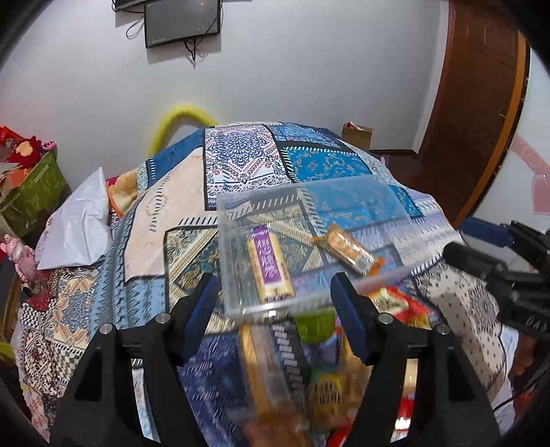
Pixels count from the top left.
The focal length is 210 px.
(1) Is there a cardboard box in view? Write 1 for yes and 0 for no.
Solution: 1
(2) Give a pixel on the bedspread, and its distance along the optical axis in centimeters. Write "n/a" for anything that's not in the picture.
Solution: [240, 162], 43.4 centimeters
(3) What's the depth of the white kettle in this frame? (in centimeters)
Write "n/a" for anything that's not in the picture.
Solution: n/a
